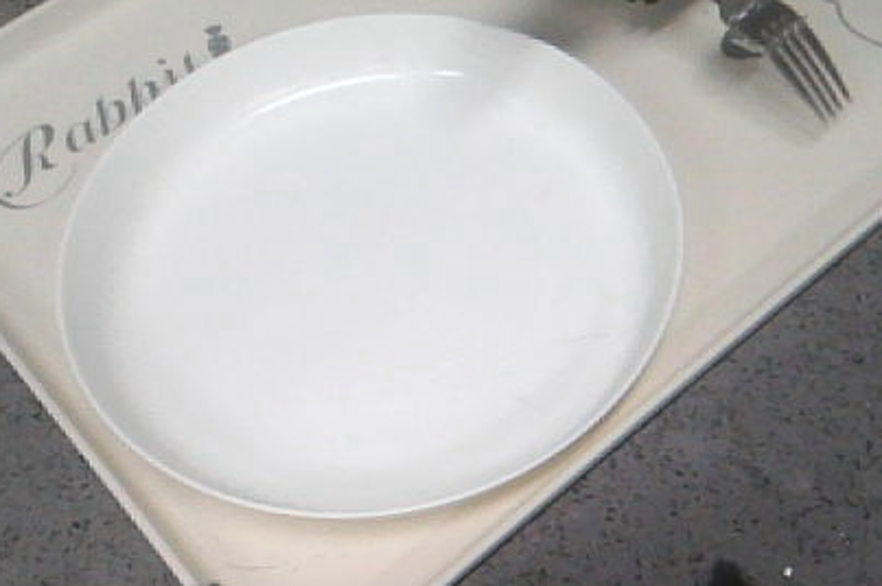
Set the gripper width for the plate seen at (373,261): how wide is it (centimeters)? 18.3 cm.
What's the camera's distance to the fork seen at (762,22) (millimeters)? 356 mm.
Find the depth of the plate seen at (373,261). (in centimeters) 33.5 cm.
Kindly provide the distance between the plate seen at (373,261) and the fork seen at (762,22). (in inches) 6.0 in.
